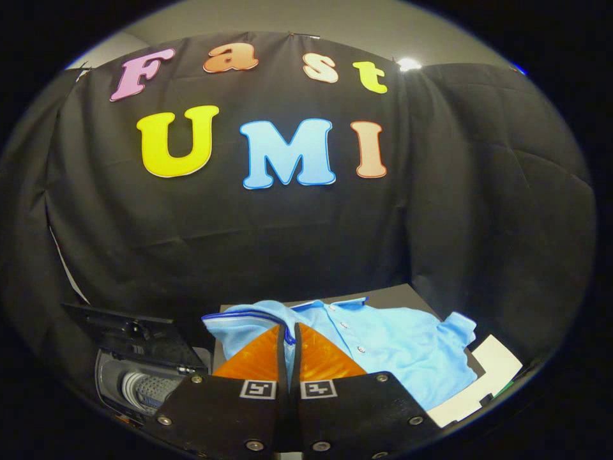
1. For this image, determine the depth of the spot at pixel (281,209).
around 82.7 centimetres
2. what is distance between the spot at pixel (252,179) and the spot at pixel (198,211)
around 25.3 centimetres
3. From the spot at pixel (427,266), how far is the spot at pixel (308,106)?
around 100.5 centimetres
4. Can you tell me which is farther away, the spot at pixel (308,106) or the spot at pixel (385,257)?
the spot at pixel (385,257)
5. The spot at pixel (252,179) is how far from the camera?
around 76.4 centimetres
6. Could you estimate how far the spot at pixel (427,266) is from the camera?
around 90.8 centimetres
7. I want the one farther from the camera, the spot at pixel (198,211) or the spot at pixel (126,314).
the spot at pixel (198,211)
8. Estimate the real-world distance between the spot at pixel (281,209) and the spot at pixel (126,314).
around 68.1 centimetres
